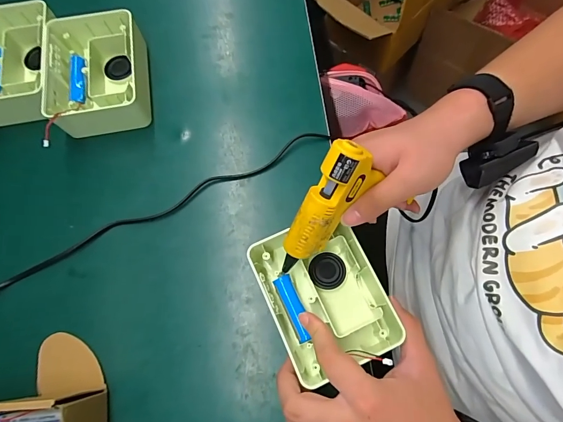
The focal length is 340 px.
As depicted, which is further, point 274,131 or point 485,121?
point 274,131

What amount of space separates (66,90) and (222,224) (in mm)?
260

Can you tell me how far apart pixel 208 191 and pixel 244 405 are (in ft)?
0.76

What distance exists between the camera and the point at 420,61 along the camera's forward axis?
3.643ft

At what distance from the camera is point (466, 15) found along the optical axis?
0.91 meters

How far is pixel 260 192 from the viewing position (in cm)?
40.6

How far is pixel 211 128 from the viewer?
440 millimetres

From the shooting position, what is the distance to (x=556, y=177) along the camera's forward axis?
1.028 feet

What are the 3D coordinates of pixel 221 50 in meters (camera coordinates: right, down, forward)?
(-0.081, -0.218, 0.474)

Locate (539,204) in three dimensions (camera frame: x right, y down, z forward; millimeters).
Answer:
(237, -6, 303)

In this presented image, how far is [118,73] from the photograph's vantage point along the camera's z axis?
0.46 m

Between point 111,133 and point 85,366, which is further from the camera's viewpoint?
point 111,133

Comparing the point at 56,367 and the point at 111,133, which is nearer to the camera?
the point at 56,367

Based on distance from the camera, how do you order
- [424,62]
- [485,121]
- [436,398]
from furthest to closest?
[424,62] → [485,121] → [436,398]

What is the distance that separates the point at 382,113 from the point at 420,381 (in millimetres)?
518

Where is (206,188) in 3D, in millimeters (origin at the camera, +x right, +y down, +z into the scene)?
(-87, -26, 407)

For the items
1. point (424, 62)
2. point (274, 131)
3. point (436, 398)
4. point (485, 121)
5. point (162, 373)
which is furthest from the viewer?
point (424, 62)

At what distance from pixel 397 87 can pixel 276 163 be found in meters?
0.96

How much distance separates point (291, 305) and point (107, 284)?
0.20m

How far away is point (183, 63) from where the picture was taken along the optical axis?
465mm

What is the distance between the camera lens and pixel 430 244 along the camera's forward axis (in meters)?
0.41

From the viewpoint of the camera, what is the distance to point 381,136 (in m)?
0.30

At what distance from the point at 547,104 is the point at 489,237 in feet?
0.51
